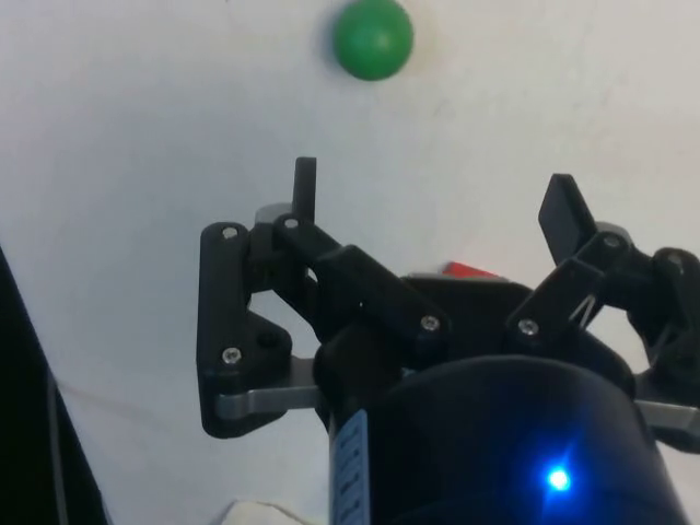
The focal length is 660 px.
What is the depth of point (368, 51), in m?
0.35
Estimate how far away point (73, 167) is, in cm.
43.9
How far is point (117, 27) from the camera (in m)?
0.38
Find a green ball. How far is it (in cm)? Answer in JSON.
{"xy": [373, 32], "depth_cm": 34.1}
